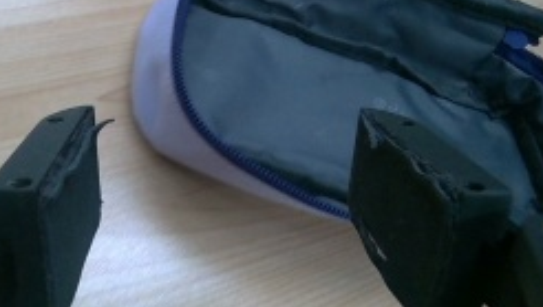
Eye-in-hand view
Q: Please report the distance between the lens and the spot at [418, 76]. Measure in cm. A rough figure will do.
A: Roughly 28 cm.
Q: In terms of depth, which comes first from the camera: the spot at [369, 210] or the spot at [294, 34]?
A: The spot at [369, 210].
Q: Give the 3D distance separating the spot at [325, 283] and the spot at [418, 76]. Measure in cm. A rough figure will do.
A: Roughly 14 cm.
